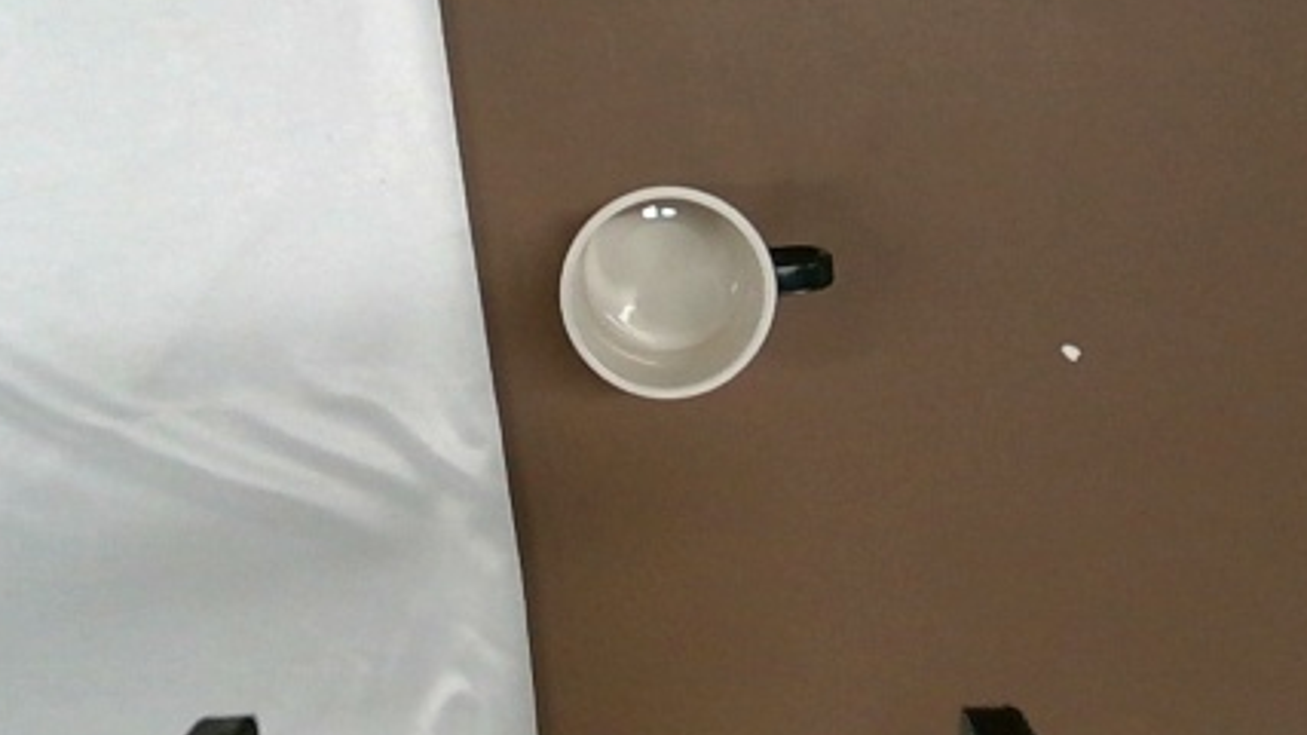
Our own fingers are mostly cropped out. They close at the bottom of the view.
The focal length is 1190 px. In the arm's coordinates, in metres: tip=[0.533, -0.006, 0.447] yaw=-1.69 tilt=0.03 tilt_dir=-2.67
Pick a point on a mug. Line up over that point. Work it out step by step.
Mug: pixel (671, 292)
Where the gripper would land: (649, 294)
Gap right in the picture: about 0.011 m
Gap up in the picture: about 0.000 m
Picture right, in the arm's axes = (cos(yaw), sin(yaw)) = (cos(-1.69), sin(-1.69)) = (-0.119, -0.993)
Picture up, in the arm's axes = (-sin(yaw), cos(yaw)) = (0.993, -0.119)
Move = gap right * picture right + gap up * picture up = 0.011 * (-0.119, -0.993) + 0.000 * (0.993, -0.119) = (-0.001, -0.011) m
Target = tip + move = (0.533, -0.006) + (-0.001, -0.011) = (0.532, -0.017) m
Length of the move = sqrt((-0.001)^2 + (-0.011)^2) = 0.011 m
Lined up before the move (within 0.02 m)? 0.011 < 0.02, so yes
